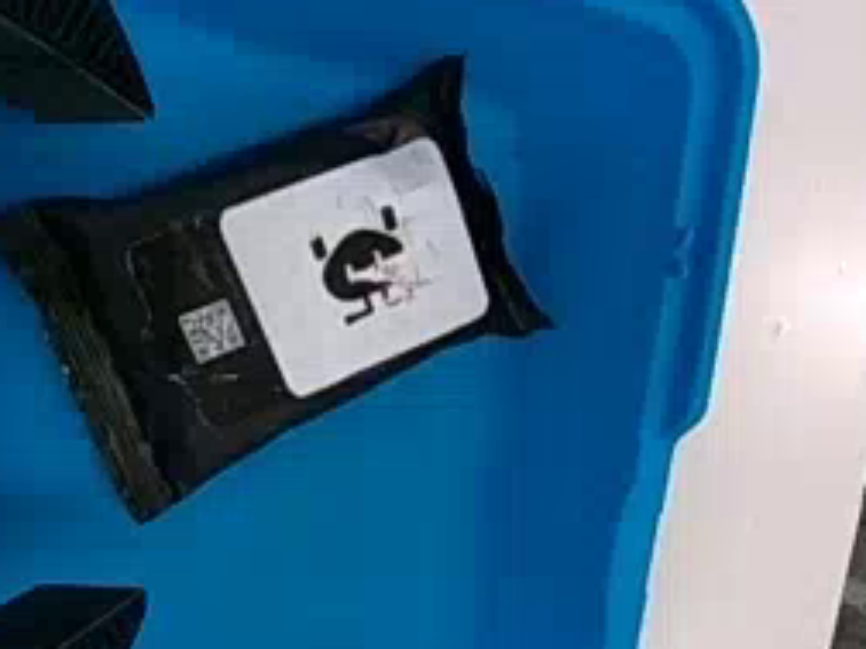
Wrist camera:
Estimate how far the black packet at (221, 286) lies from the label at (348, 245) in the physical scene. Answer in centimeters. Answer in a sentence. distance from the label at (348, 245) to the black packet at (221, 286) is roughly 3.6 centimeters
